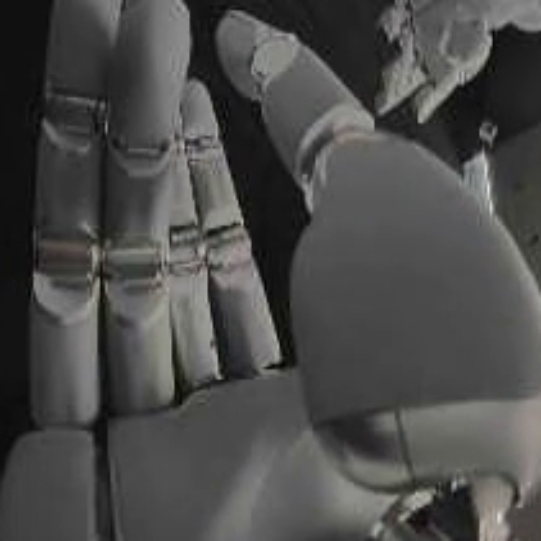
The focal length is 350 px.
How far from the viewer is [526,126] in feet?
7.289

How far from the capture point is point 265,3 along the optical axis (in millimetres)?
1044

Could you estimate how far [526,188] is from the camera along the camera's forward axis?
6.767 ft

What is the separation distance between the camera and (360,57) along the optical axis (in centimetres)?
153.2
